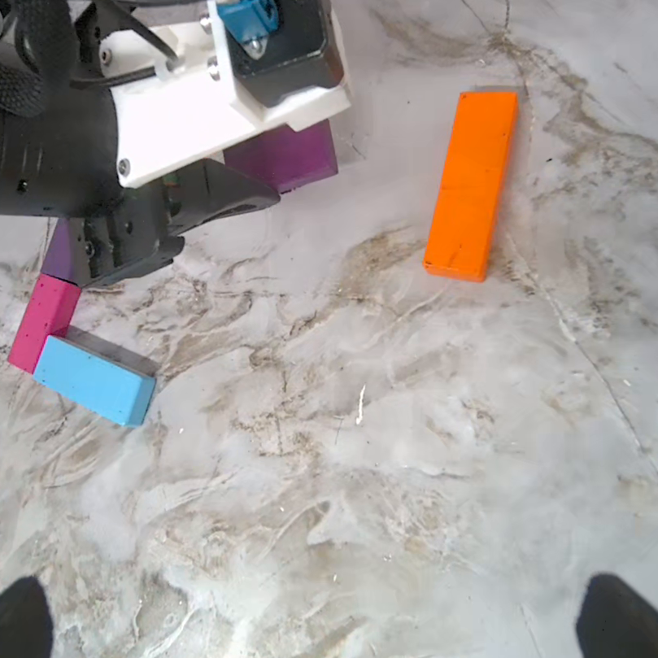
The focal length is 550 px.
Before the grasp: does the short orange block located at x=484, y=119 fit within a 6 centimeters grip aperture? yes
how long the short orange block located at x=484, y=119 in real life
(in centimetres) approximately 9.1 centimeters
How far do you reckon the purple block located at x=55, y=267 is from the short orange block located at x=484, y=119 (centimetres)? approximately 28.4 centimeters
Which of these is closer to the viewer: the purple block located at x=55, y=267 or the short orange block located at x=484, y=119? the short orange block
